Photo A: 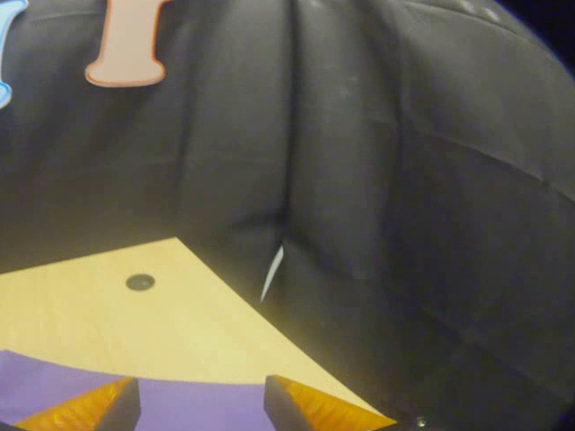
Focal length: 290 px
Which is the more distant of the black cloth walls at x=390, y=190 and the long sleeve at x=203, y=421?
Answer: black cloth walls
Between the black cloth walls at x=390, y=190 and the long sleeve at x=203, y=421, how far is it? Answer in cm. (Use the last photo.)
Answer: 54.3
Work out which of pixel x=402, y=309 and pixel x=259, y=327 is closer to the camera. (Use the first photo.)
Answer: pixel x=259, y=327
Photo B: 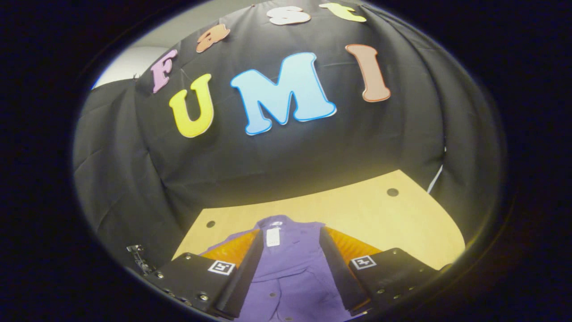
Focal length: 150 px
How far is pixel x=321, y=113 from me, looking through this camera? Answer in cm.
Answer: 48.1
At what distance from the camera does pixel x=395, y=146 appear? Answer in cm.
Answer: 52.7
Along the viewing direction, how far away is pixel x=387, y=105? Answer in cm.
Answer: 45.2
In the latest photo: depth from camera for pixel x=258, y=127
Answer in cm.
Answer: 53.1
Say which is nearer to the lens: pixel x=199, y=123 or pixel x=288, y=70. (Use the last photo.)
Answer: pixel x=288, y=70
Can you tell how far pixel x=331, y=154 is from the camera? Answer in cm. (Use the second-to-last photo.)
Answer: 60.5
